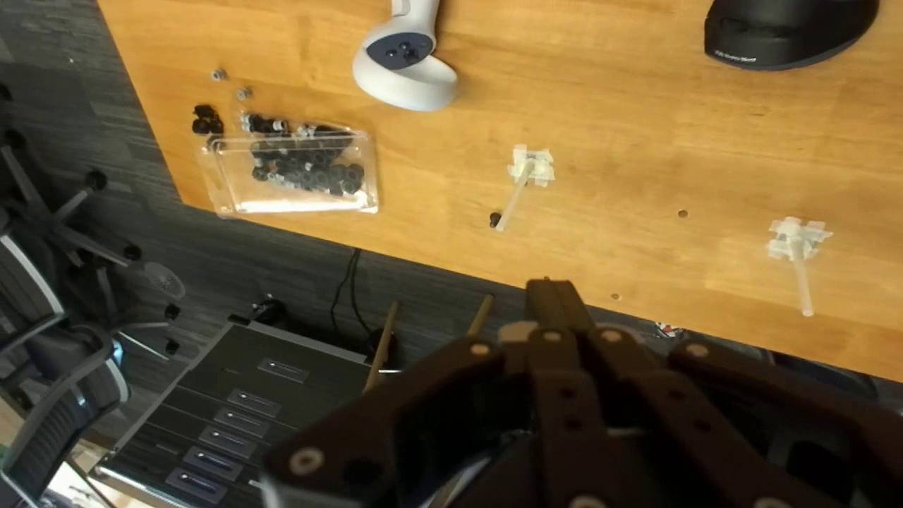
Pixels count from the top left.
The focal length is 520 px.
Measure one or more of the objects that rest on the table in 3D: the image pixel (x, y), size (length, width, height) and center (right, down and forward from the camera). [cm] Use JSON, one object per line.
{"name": "translucent plastic stick", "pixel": [796, 246], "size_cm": [5.0, 1.0, 9.0], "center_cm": [30.9, 2.6, 45.4]}
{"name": "clear plastic container", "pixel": [324, 168], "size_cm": [26.1, 10.7, 2.6], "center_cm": [-21.2, -10.4, 66.3]}

